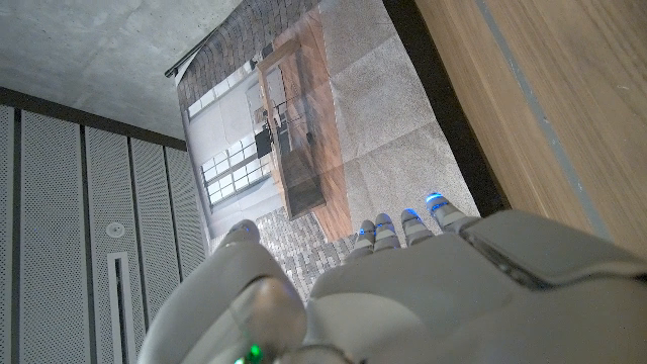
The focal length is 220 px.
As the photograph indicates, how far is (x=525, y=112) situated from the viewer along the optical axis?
286 mm

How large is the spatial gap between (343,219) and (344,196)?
5.4 centimetres

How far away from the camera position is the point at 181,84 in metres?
0.921

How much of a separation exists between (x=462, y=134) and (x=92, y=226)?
1.534 meters

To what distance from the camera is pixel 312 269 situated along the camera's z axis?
585 mm

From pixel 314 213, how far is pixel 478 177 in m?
0.386

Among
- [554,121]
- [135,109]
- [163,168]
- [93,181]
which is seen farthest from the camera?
[163,168]

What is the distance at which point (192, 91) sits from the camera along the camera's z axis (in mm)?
883

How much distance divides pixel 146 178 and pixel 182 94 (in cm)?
70.8

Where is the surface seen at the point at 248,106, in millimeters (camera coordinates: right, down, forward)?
(-254, -265, 745)

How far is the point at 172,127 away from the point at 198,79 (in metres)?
0.828

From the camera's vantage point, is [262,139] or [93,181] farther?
[93,181]

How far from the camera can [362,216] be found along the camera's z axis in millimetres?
545

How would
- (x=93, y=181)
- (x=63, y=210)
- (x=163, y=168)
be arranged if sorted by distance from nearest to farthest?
(x=63, y=210) → (x=93, y=181) → (x=163, y=168)

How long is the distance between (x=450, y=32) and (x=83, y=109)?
171.8 centimetres

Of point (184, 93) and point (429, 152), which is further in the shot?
point (184, 93)

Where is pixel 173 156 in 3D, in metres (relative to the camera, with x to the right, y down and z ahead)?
(-1.039, -0.234, 1.539)

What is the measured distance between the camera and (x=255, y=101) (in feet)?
2.404

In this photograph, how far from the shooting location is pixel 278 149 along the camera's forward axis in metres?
0.673

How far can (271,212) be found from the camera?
25.97 inches

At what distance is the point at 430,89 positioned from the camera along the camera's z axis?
53.8cm

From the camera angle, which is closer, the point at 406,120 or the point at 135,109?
the point at 406,120

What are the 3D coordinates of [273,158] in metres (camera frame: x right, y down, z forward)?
(-0.154, -0.097, 0.677)
